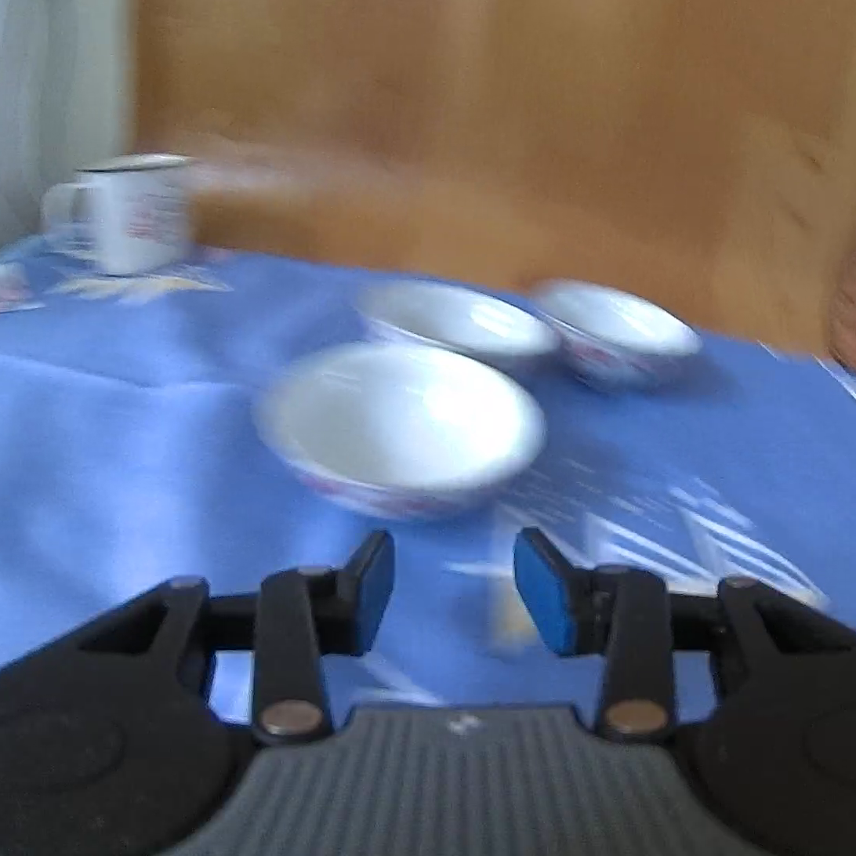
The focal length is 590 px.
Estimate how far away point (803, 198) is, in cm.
44.4
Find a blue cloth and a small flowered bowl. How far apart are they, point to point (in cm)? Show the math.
Blue cloth: at (19, 471), depth ~ 19.1 cm
Small flowered bowl: at (607, 344), depth ~ 29.0 cm
Offset in the image plane ~ 26.5 cm
Depth offset = 29.0 - 19.1 = 9.9 cm
Straight-line distance = sqrt(offset in the image plane**2 + depth offset**2) = sqrt(26.5**2 + 9.9**2) = 28.3 cm
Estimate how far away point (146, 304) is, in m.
0.34
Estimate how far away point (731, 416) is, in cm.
31.8
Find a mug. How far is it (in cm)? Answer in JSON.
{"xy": [128, 227], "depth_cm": 37.4}
